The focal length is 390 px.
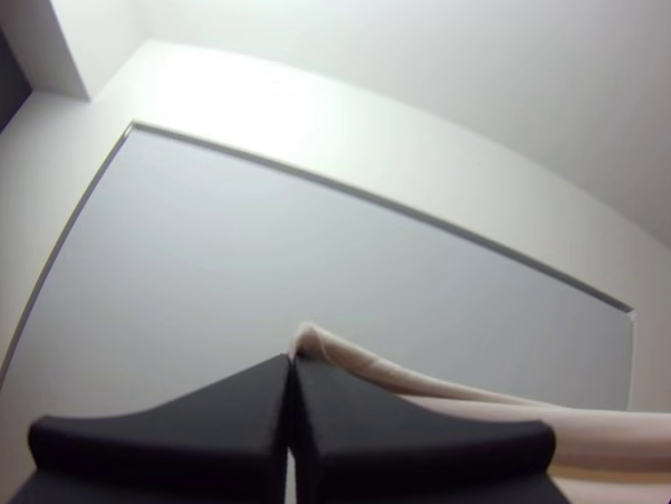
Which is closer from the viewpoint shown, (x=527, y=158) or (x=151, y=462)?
(x=151, y=462)

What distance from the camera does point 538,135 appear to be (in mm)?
1180

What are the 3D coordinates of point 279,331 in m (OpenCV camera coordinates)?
(-0.132, 0.190, 0.902)

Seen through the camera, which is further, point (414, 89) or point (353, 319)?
point (414, 89)

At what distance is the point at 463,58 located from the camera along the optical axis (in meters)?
1.073

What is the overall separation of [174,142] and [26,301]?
675 millimetres

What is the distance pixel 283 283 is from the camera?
95.4 centimetres

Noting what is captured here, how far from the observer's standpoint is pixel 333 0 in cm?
105.2

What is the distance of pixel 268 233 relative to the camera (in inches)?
39.80

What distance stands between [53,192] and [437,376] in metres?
1.263

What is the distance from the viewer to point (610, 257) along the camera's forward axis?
3.774ft

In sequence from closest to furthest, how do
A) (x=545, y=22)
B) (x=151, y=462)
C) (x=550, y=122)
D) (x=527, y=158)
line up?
(x=151, y=462) → (x=545, y=22) → (x=550, y=122) → (x=527, y=158)

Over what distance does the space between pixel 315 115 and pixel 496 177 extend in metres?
0.637

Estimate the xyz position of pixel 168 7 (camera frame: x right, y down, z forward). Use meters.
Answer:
(-0.620, -0.970, 1.181)

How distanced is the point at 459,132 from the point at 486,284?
1.861 feet

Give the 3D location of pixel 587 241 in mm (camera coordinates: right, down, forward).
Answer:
(904, -42, 1159)

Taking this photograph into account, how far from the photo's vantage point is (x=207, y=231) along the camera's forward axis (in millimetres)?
990

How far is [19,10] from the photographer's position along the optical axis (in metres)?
0.825

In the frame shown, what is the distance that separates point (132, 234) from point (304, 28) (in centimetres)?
88.1

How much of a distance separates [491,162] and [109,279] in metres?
1.248

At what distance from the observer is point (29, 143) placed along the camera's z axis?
1.064 metres

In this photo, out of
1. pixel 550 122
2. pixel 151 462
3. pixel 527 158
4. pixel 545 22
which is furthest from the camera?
pixel 527 158

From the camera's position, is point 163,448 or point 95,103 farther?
point 95,103
